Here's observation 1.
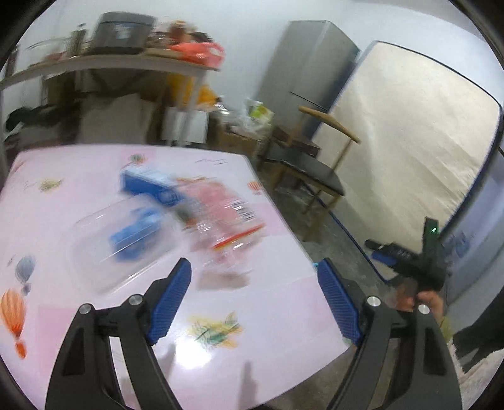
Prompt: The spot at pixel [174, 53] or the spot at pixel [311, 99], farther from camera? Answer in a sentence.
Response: That's the spot at pixel [311, 99].

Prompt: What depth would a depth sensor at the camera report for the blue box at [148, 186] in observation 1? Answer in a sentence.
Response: The camera is 305 mm from the blue box at [148, 186] in observation 1.

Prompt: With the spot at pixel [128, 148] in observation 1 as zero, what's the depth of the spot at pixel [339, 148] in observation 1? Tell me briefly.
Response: by 1095 mm

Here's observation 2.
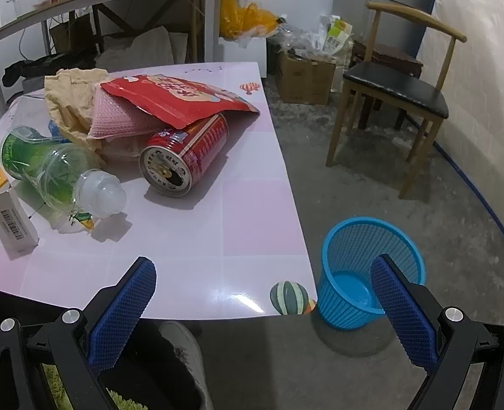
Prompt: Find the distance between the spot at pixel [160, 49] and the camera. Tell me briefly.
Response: Estimated at 1195 mm.

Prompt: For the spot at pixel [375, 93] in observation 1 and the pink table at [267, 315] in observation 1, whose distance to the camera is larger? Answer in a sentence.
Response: The spot at pixel [375, 93] in observation 1 is farther.

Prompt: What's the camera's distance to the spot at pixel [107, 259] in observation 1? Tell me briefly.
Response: 210 mm.

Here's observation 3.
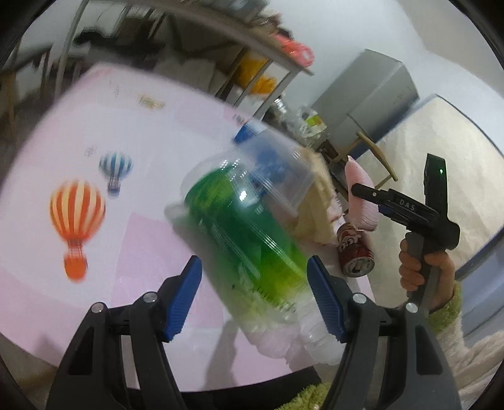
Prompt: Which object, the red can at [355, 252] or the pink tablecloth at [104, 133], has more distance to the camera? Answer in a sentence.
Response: The red can is more distant.

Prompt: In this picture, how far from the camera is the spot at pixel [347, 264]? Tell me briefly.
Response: Estimated at 291 mm.

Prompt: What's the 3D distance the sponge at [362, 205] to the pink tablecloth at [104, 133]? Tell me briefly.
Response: Roughly 360 mm.

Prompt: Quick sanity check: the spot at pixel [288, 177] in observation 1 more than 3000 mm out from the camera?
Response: No

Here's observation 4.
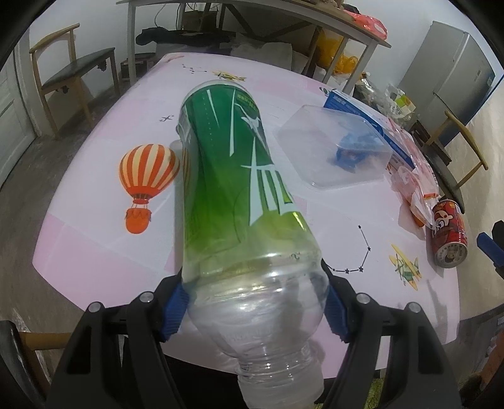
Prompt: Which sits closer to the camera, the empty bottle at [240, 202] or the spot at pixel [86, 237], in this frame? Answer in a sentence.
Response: That would be the empty bottle at [240, 202].

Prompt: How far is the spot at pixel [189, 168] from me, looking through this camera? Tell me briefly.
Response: Looks like 106 mm.

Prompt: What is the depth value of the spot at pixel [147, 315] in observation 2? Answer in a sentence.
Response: It's roughly 174 mm from the lens.

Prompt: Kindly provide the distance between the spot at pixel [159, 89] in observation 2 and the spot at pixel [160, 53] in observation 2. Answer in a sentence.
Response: It comes to 1233 mm.

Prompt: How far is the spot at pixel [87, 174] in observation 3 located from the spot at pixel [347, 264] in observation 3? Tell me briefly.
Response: Approximately 383 mm.

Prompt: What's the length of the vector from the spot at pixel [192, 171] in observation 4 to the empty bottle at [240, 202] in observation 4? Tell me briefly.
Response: Looks like 38 mm.

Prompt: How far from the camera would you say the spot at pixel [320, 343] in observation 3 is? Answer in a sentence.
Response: The camera is 184 mm from the spot at pixel [320, 343] in observation 3.

